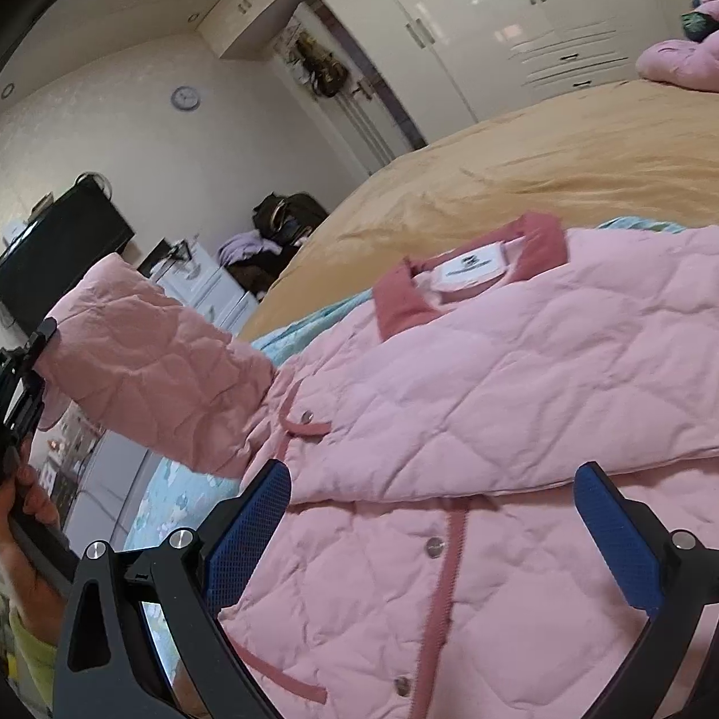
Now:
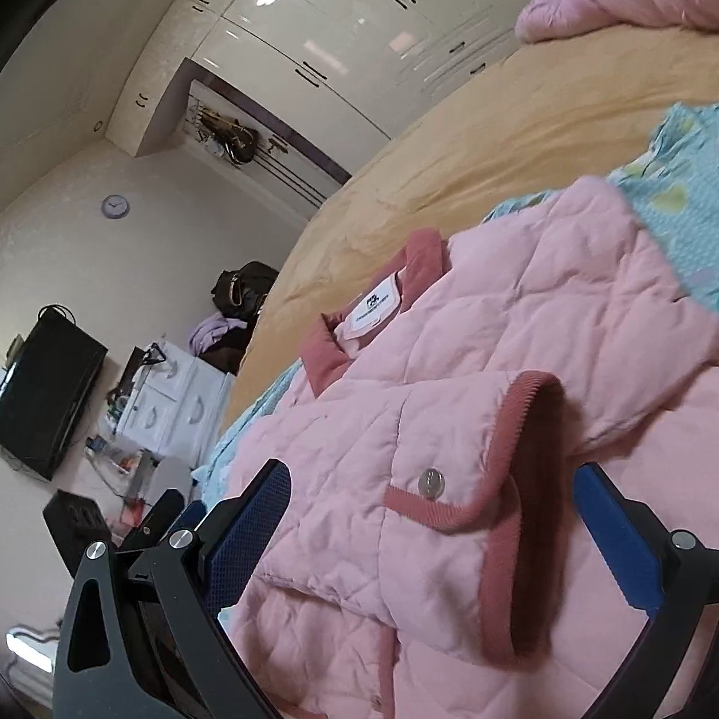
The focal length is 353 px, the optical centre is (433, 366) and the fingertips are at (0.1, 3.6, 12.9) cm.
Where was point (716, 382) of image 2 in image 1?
out of view
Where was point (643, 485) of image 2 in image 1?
out of view
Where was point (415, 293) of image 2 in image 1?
[534, 268]
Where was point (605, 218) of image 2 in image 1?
out of view
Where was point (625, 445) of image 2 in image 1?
out of view
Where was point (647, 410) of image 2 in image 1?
out of view
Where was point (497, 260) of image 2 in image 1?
[642, 269]
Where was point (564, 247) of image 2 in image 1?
[705, 281]
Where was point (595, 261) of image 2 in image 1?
out of view
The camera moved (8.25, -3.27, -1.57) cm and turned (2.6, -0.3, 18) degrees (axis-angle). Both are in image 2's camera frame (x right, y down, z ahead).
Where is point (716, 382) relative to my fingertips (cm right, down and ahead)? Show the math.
Match in image 1: out of view, so can't triangulate
Depth: about 12.6 cm
Right of the camera: about 13.4 cm
Down from the camera: about 0.8 cm
From the fingertips = (right, down, depth) - fingertips = (13.4, 0.8, 12.6) - (0.1, 3.6, 12.9) = (13.3, -2.8, -0.3) cm
If I closed now, would that point be between the fingertips? no
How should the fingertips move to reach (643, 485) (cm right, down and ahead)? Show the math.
Match in image 1: out of view, so can't triangulate
Depth: about 13.5 cm
Right of the camera: about 9.7 cm
Down from the camera: about 5.5 cm
From the fingertips = (right, down, depth) - fingertips = (9.7, 5.5, 13.5) - (0.1, 3.6, 12.9) = (9.6, 1.9, 0.6) cm
If I closed now, would that point be between the fingertips? no
